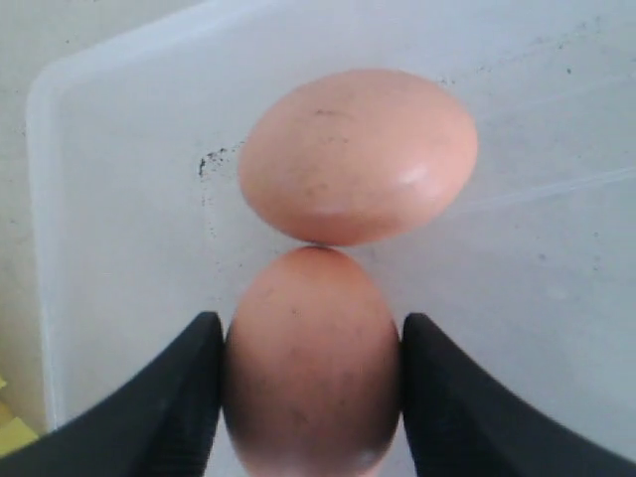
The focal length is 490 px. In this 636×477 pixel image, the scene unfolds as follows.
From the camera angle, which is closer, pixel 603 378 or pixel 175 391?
pixel 175 391

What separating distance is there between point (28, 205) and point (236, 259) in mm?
84

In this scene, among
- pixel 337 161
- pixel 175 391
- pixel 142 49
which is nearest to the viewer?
pixel 175 391

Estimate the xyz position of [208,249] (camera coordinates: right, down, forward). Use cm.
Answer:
(-3.5, 1.0, 15.7)

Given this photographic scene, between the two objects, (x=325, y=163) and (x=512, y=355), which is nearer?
(x=325, y=163)

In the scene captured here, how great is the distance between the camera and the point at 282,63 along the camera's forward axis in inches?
6.11

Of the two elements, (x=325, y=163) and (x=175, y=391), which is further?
(x=325, y=163)

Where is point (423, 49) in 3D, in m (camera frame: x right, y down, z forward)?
(0.031, -0.049, 0.142)

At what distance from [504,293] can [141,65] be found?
138 mm

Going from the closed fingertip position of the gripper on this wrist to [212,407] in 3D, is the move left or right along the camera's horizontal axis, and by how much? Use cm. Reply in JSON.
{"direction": "left", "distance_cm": 2.2}

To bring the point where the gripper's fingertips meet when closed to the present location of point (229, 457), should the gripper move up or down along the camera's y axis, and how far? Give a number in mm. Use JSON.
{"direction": "down", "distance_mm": 40}

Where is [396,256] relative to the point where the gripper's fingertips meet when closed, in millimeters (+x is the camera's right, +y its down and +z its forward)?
(23, -21, 17)

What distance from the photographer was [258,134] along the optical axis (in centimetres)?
11.5

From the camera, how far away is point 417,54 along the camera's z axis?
14.2 cm

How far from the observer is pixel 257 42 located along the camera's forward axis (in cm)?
15.9

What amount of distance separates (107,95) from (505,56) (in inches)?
5.16

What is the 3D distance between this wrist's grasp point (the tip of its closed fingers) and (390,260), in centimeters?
3.4

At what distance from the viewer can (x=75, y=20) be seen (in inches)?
7.05

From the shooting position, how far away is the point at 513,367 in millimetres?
125

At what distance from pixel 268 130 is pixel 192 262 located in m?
0.064

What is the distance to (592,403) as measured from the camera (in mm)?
118

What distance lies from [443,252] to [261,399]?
0.064 m

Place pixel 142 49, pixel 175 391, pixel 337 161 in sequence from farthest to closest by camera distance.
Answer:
pixel 142 49
pixel 337 161
pixel 175 391

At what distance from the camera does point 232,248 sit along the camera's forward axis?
15.4 centimetres

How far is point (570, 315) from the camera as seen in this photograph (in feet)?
0.401

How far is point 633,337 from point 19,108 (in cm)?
20.7

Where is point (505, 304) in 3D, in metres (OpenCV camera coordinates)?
(0.049, 0.022, 0.127)
